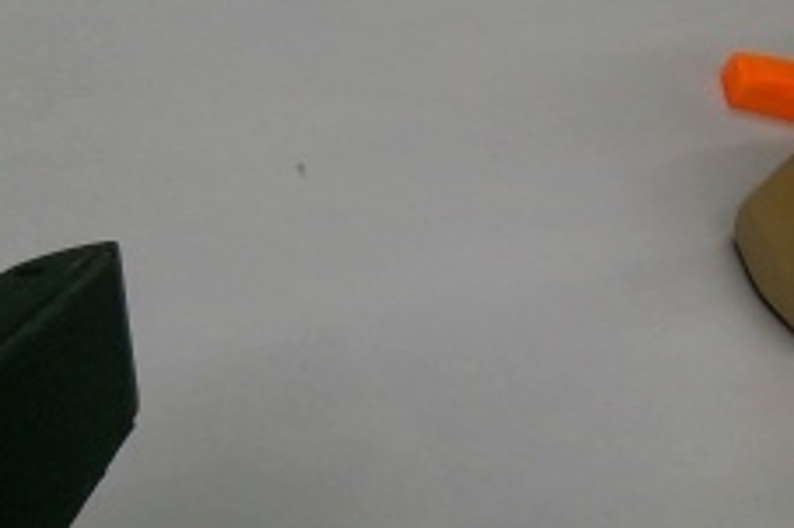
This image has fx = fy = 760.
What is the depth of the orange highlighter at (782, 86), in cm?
30.4
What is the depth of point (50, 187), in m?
0.210
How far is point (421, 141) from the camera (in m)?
0.255
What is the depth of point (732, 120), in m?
0.302
